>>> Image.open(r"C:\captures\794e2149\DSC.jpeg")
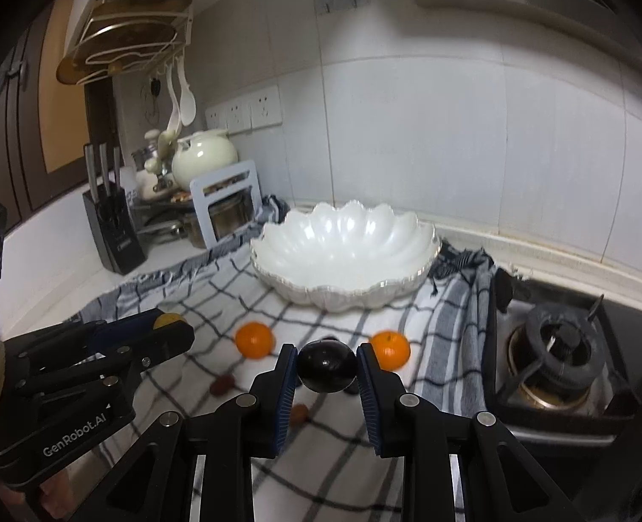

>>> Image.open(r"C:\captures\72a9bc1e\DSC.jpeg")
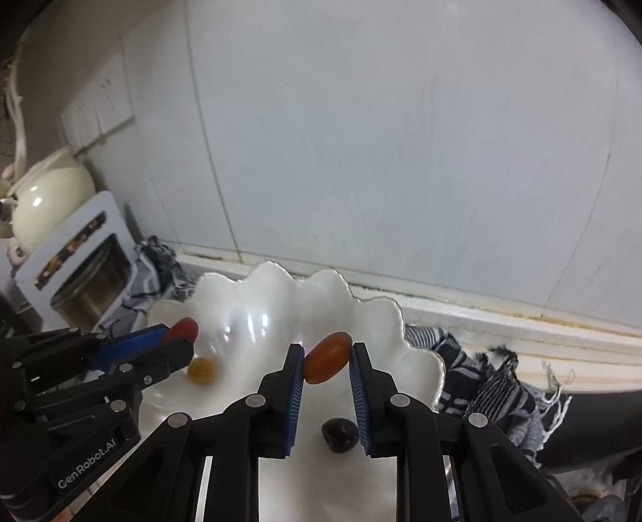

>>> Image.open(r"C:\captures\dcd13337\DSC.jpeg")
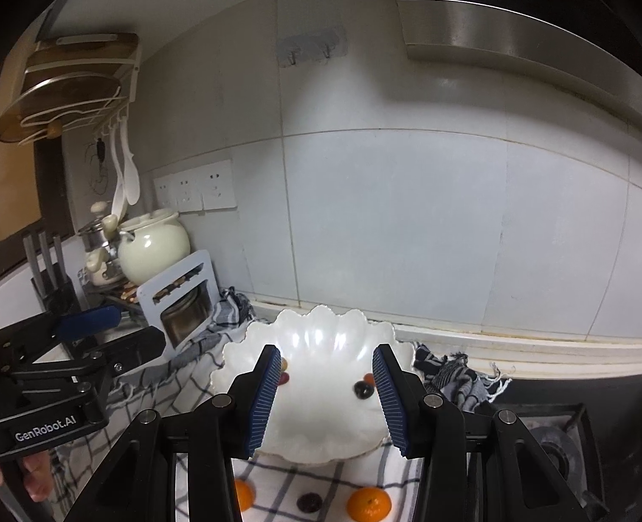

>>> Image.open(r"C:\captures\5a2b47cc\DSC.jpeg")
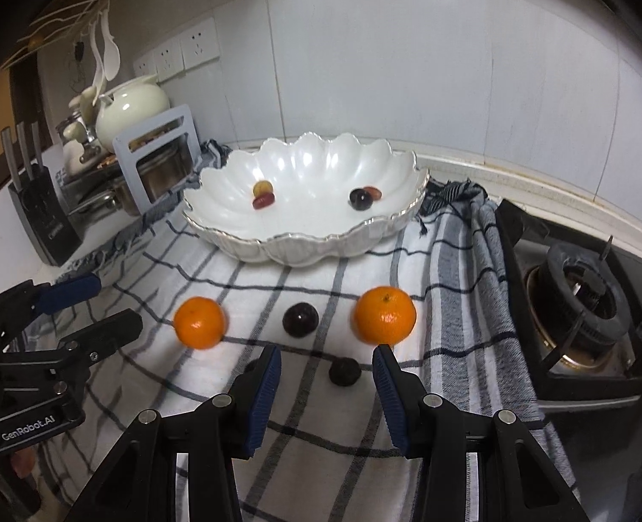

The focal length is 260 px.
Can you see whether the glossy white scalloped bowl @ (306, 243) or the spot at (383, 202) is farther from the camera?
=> The spot at (383, 202).
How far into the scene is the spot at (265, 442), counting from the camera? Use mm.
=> 138mm.
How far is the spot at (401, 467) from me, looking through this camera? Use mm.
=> 116mm.
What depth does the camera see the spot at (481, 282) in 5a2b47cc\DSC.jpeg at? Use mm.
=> 182mm.
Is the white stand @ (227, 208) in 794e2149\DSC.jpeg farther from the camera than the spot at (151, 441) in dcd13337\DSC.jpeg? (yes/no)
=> Yes.
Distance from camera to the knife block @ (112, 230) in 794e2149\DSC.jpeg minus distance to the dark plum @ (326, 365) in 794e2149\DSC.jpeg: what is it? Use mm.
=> 358mm.
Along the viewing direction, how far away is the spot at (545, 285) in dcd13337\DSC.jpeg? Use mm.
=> 302mm.
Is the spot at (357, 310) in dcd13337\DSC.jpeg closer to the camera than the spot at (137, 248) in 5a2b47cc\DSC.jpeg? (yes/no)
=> No.
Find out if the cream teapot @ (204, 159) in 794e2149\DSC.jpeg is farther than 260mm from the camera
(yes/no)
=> Yes.
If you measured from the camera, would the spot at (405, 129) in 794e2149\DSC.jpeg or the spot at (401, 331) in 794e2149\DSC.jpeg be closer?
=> The spot at (401, 331) in 794e2149\DSC.jpeg.
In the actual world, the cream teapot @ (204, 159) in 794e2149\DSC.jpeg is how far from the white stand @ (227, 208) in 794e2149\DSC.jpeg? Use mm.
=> 121mm.
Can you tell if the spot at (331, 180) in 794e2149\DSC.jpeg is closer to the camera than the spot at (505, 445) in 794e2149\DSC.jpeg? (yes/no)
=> No.
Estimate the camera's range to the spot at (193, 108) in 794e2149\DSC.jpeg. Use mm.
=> 466mm.
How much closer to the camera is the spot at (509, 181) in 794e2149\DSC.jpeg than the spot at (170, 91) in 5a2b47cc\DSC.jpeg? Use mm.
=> 53mm.
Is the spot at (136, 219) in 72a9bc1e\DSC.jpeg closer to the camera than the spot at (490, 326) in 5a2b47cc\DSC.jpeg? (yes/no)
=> No.
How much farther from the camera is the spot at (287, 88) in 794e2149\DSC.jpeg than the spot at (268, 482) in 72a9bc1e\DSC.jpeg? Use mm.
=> 311mm.
